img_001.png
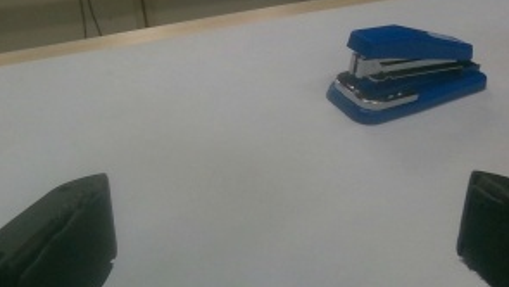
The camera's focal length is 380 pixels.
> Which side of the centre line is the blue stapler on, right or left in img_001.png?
right
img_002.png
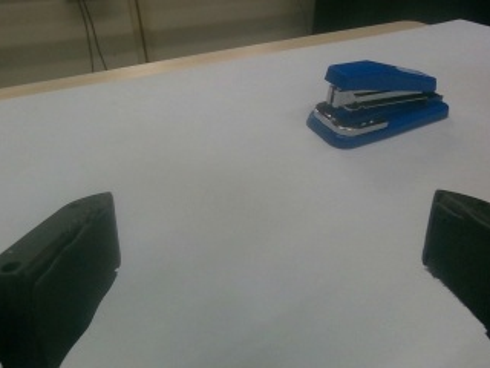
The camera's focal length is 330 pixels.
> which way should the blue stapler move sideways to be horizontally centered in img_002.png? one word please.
left
